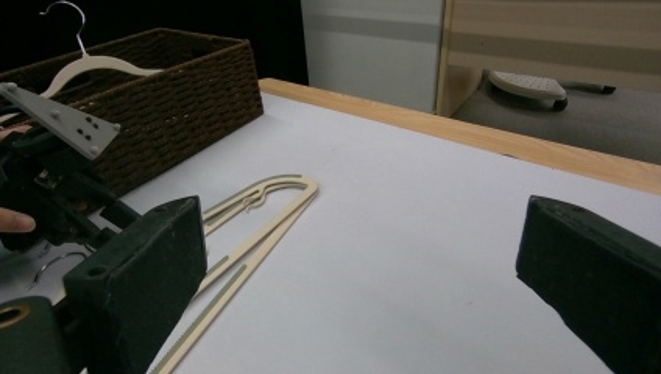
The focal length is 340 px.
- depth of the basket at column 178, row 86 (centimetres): 44
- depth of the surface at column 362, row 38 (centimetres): 155
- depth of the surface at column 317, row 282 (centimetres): 30
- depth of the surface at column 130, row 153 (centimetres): 42
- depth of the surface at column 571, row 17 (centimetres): 110
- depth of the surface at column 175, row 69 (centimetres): 43
